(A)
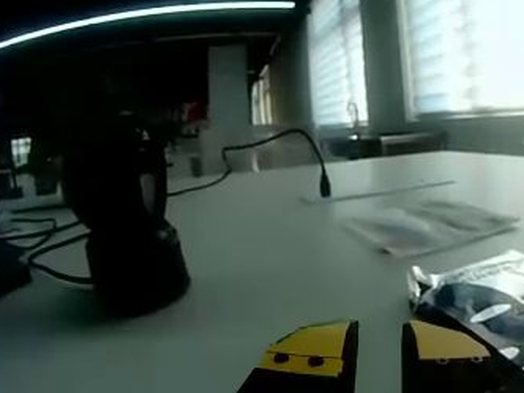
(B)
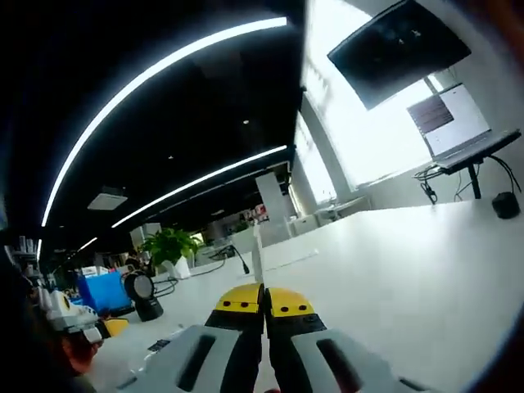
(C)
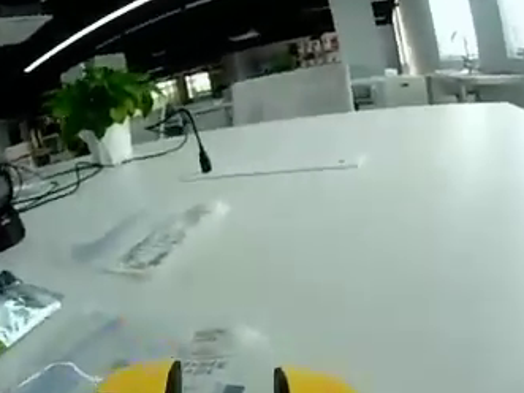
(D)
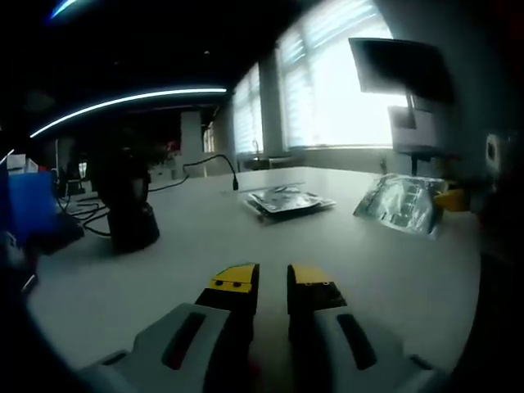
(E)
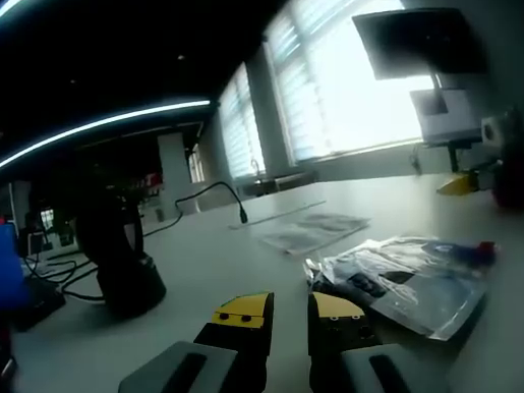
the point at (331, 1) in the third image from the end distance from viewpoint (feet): 14.7
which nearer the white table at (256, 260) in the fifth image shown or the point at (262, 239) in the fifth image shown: white table at (256, 260) in the fifth image shown
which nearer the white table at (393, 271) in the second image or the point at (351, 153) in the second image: white table at (393, 271) in the second image
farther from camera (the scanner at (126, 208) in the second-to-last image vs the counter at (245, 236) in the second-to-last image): counter
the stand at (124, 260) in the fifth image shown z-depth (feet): 0.7
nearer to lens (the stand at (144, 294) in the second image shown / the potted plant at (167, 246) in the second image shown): stand
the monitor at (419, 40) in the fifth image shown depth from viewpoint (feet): 1.8
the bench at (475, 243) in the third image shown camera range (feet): 0.7
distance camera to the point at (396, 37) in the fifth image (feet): 2.0
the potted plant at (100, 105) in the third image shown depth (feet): 2.8
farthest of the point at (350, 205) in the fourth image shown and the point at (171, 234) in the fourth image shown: point at (350, 205) in the fourth image shown
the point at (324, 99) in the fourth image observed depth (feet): 5.1
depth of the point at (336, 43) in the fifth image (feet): 4.4
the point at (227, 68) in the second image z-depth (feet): 5.7
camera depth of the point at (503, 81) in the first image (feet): 4.2
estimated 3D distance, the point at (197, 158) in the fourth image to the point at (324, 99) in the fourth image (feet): 14.1
